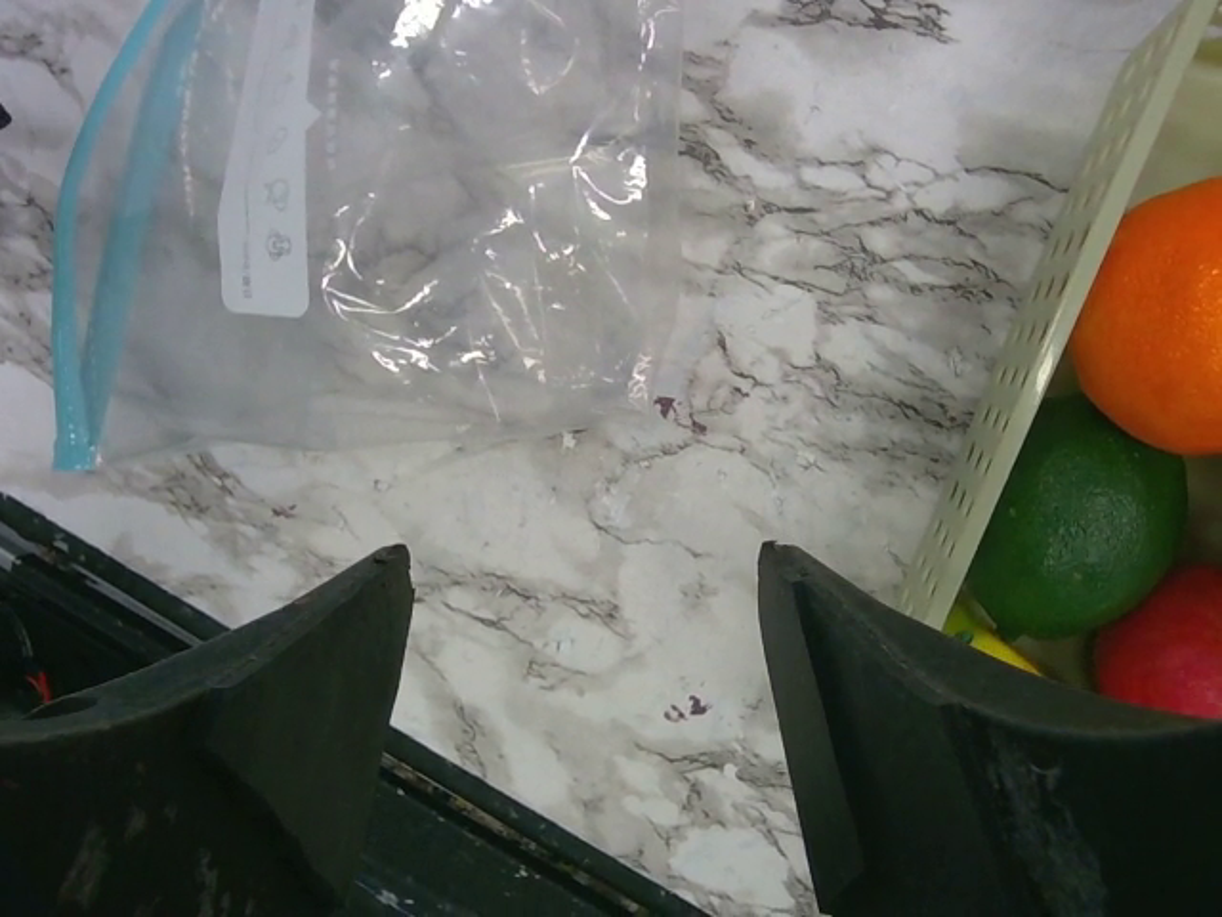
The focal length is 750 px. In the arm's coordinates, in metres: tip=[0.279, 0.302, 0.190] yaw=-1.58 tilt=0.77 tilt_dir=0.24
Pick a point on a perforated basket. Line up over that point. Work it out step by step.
Perforated basket: at (1148, 85)
Spot straight below the gripper: (700, 455)
Error right in the picture ≈ 0.133 m
Error up in the picture ≈ 0.113 m
Picture right, in the arm's axes = (cos(yaw), sin(yaw)) = (cos(-1.58), sin(-1.58)) = (-0.009, -1.000)
Picture up, in the arm's axes = (-sin(yaw), cos(yaw)) = (1.000, -0.009)
Move = error right × picture right + error up × picture up = 0.133 × (-0.009, -1.000) + 0.113 × (1.000, -0.009) = (0.112, -0.134) m
New position = tip + move = (0.279, 0.302) + (0.112, -0.134) = (0.391, 0.168) m
Distance to move = √(0.112² + (-0.134)²) = 0.175 m
Lined up to begin with (within 0.02 m)? 0.175 ≥ 0.02, so no
